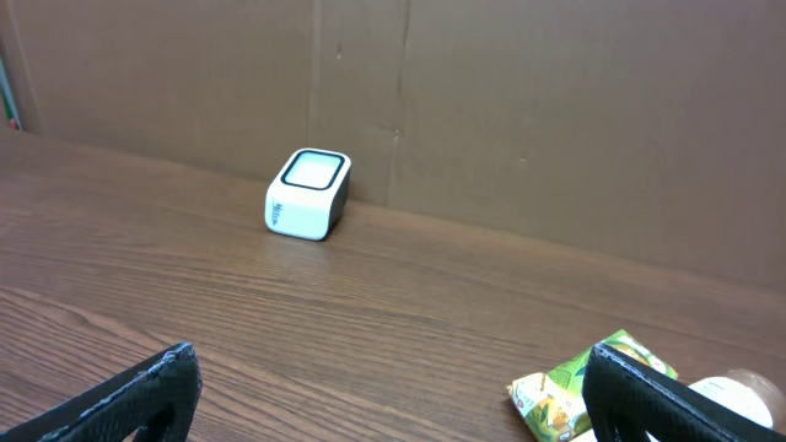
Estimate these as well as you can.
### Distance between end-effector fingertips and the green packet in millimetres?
236 millimetres

